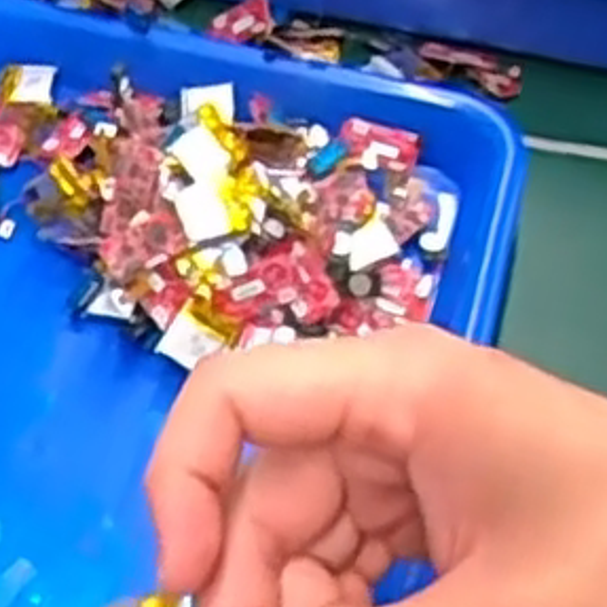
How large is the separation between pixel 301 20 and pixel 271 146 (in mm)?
91

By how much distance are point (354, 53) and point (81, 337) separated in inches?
6.48

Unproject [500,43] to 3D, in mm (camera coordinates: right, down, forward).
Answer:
(77, -102, 490)

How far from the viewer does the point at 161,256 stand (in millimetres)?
397

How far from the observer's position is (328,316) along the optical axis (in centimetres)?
40.0

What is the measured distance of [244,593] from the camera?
0.891 ft

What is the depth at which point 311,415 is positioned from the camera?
260 mm

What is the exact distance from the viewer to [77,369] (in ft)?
1.323

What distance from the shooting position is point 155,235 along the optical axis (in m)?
0.398

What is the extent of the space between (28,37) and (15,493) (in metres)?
0.183

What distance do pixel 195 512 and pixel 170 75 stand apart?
0.245 m

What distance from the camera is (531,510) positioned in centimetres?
25.2

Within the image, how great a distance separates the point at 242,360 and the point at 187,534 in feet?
0.117

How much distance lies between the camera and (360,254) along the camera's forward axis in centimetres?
42.2

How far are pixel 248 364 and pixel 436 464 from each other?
4.2 cm

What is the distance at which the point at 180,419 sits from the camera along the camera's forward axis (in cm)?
25.9

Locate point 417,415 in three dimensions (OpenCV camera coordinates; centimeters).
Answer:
(2.2, 2.2, 25.3)

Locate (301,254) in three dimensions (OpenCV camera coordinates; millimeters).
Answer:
(-1, -16, 404)
